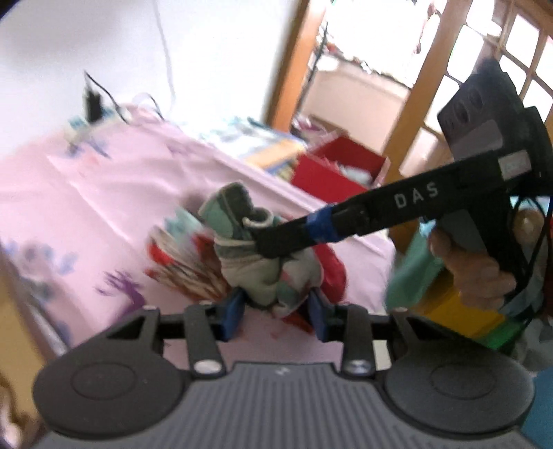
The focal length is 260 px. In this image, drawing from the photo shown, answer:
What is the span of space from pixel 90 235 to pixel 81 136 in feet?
1.017

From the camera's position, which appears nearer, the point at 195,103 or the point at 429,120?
the point at 195,103

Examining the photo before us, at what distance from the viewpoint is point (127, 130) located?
18.83 inches

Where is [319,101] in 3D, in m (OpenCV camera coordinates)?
(0.349, -1.227, 2.231)

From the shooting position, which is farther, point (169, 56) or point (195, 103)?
point (195, 103)

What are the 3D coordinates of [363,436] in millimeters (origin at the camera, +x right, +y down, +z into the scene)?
(15, 39, 35)

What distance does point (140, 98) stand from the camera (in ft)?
1.971

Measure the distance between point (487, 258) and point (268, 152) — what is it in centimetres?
68.0

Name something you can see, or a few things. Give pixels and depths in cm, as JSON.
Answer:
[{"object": "red box", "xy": [335, 173], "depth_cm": 55.4}, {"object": "pink bedsheet", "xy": [86, 193], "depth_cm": 31.8}, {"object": "patterned scarf", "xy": [183, 266], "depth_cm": 24.9}]

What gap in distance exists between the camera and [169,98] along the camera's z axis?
722mm

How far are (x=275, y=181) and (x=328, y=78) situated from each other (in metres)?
2.099

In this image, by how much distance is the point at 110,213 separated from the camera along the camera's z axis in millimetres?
308

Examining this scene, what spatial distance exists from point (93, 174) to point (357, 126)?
2.306 metres

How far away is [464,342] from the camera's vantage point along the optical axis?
59 mm

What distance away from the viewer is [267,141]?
786mm

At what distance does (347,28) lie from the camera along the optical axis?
1.661 metres

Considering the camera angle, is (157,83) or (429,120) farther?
(429,120)

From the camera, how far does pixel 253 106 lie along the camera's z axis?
1.231 metres
